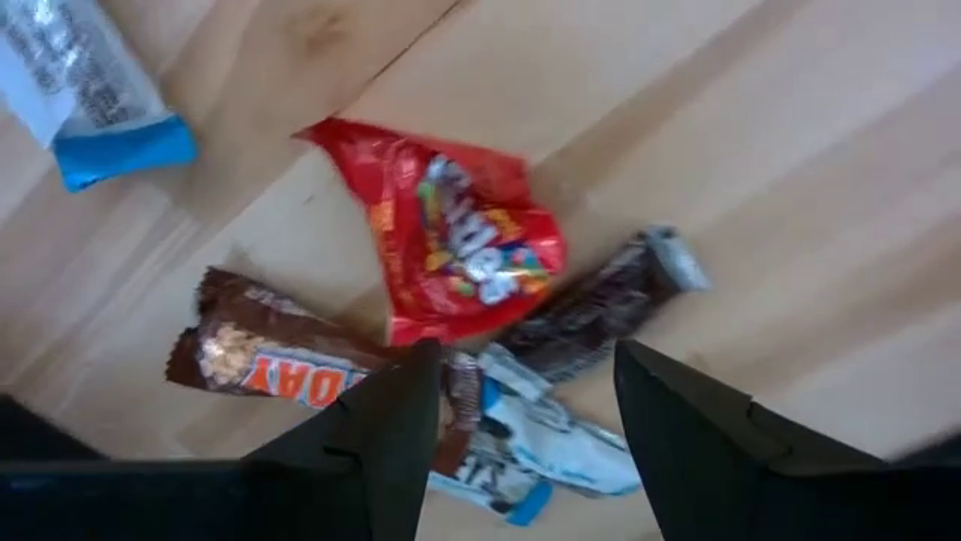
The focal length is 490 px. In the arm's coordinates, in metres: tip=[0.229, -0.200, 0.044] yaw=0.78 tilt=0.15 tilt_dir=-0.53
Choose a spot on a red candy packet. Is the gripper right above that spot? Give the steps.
Red candy packet: at (469, 241)
Where the gripper would land: (517, 290)
Offset right in the image ≈ -0.014 m
Offset up in the image ≈ 0.013 m
Image right, in the arm's axes = (cos(yaw), sin(yaw)) = (cos(0.78), sin(0.78)) = (0.711, 0.703)
Image up, in the arm's axes = (-sin(yaw), cos(yaw)) = (-0.703, 0.711)
Move = offset right * image right + offset up * image up = -0.014 * (0.711, 0.703) + 0.013 * (-0.703, 0.711) = (-0.019, -0.001) m
Goal = tip + move = (0.229, -0.200) + (-0.019, -0.001) = (0.210, -0.201) m
Distance to move = sqrt((-0.019)^2 + (-0.001)^2) = 0.019 m
Lined up (within 0.02 m)? 0.019 < 0.02, so yes
